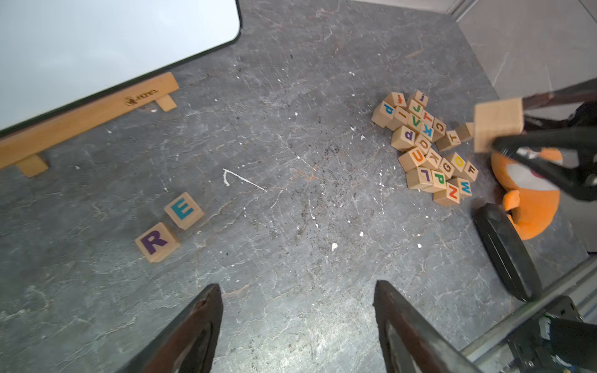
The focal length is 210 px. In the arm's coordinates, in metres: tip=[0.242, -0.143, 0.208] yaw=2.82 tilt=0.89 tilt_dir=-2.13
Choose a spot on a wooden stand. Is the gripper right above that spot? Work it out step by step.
Wooden stand: pixel (73, 127)
Going straight down, the gripper lands at: (255, 278)
Gap right in the image ≈ -0.205 m
Gap up in the image ≈ 0.139 m
Image right, in the arm's axes = (cos(yaw), sin(yaw)) = (cos(2.82), sin(2.82)) = (-0.949, 0.316)
Image up, in the arm's axes = (-sin(yaw), cos(yaw)) = (-0.316, -0.949)
Move = gap right × image right + gap up × image up = -0.205 × (-0.949, 0.316) + 0.139 × (-0.316, -0.949) = (0.151, -0.197) m
Goal = tip + move = (0.242, -0.143) + (0.151, -0.197) = (0.393, -0.340) m
Distance to move = √(0.151² + (-0.197)²) = 0.248 m
Lined up (within 0.02 m)? 0.248 ≥ 0.02, so no
